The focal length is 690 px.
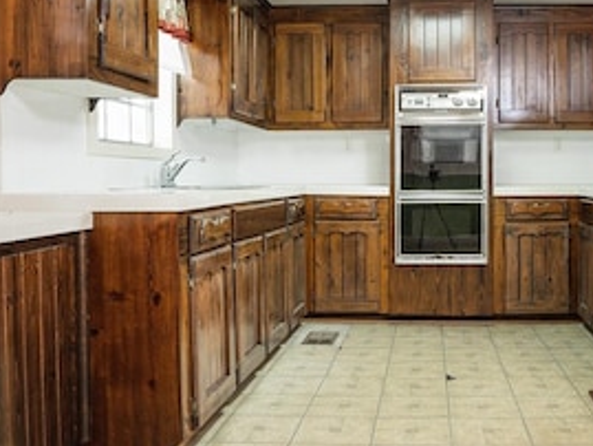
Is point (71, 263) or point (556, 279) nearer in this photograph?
point (71, 263)

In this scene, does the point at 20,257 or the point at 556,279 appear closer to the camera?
the point at 20,257

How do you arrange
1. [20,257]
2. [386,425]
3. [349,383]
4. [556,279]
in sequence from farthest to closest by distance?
1. [556,279]
2. [349,383]
3. [386,425]
4. [20,257]

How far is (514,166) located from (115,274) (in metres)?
3.58

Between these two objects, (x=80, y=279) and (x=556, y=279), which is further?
(x=556, y=279)

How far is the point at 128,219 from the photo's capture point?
2.60 meters

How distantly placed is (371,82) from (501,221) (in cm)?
143

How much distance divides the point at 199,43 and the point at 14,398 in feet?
8.85

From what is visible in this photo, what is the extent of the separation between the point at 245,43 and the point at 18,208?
243cm

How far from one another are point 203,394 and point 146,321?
0.47 metres

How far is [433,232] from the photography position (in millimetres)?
4742

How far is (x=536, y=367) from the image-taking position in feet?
11.6

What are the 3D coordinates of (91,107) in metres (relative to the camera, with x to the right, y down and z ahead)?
(-0.86, -0.51, 3.22)

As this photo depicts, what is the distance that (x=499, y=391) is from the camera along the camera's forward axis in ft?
10.5

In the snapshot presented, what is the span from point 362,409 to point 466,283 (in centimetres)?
192

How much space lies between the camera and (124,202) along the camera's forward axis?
2.60 m

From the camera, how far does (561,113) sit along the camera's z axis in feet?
15.9

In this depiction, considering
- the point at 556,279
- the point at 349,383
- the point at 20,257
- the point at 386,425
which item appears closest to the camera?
the point at 20,257

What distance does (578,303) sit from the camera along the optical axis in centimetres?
450

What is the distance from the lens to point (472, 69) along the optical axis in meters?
4.62

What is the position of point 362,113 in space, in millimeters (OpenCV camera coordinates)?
(509, -824, 5133)

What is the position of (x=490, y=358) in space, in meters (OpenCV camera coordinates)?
(1.10, 0.77, 3.78)

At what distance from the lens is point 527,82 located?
4.87m
